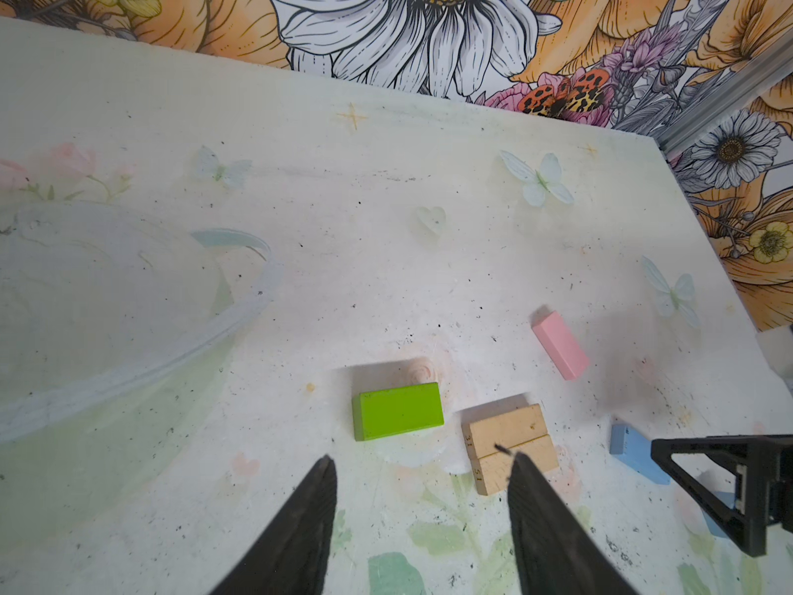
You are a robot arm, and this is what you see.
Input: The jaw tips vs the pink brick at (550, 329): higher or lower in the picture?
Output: Lower.
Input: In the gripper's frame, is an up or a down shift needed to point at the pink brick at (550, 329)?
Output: Down.
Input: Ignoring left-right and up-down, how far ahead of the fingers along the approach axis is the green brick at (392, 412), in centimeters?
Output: 11.1 cm.
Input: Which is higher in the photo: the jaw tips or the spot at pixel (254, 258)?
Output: The spot at pixel (254, 258).
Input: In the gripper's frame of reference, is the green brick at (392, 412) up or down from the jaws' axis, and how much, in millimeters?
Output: 91 mm down.
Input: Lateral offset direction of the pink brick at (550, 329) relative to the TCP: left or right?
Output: Right.
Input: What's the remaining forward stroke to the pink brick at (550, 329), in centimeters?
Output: 22.0 cm.
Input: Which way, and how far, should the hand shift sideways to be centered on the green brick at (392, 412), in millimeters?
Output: 21 mm to the left.
